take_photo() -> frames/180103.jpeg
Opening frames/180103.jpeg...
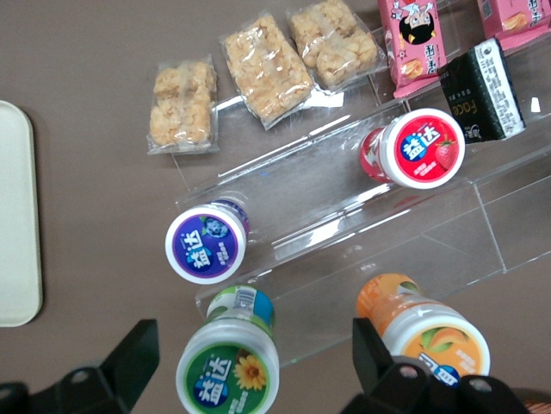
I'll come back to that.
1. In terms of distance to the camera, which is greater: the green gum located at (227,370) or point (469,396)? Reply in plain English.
Of the two, the green gum located at (227,370) and point (469,396), the farther is the green gum located at (227,370).
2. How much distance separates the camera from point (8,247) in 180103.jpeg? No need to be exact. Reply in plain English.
The estimated depth of point (8,247) in 180103.jpeg from the camera is 39 centimeters.
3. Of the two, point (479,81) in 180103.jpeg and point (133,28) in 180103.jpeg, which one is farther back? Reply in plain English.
Between point (133,28) in 180103.jpeg and point (479,81) in 180103.jpeg, the one that lies farther from the camera is point (133,28) in 180103.jpeg.
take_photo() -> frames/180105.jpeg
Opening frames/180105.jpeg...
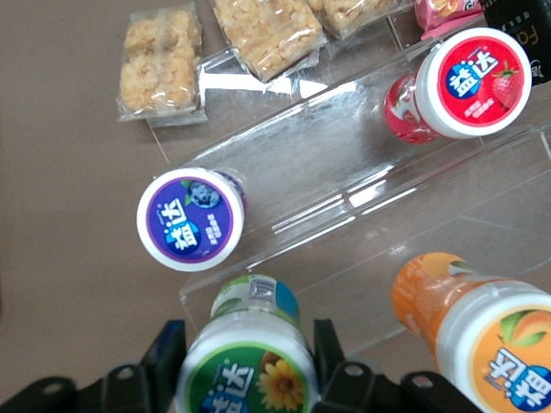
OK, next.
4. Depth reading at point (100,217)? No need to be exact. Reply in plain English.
By my estimate, point (100,217) is 36 centimeters from the camera.
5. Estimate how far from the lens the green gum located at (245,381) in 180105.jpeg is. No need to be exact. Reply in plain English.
The picture puts the green gum located at (245,381) in 180105.jpeg at a depth of 13 centimeters.
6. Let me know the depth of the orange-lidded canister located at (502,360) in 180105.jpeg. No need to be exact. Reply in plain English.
The camera is separated from the orange-lidded canister located at (502,360) in 180105.jpeg by 13 centimeters.
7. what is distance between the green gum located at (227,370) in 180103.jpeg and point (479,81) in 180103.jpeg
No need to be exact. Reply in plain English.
The actual distance between the green gum located at (227,370) in 180103.jpeg and point (479,81) in 180103.jpeg is close to 27 centimeters.
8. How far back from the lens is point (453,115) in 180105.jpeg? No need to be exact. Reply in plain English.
Point (453,115) in 180105.jpeg lies at roughly 19 centimeters from the camera.
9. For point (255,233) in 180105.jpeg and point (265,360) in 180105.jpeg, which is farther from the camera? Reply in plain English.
Comparing point (255,233) in 180105.jpeg with point (265,360) in 180105.jpeg, the object at greater depth is point (255,233) in 180105.jpeg.
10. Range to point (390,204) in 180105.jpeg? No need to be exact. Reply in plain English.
Relative to the camera, point (390,204) in 180105.jpeg sits at a depth of 21 centimeters.
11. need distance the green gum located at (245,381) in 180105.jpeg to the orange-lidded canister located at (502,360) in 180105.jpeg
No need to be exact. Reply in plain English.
Taking depth into account, the green gum located at (245,381) in 180105.jpeg and the orange-lidded canister located at (502,360) in 180105.jpeg are 9 centimeters apart.
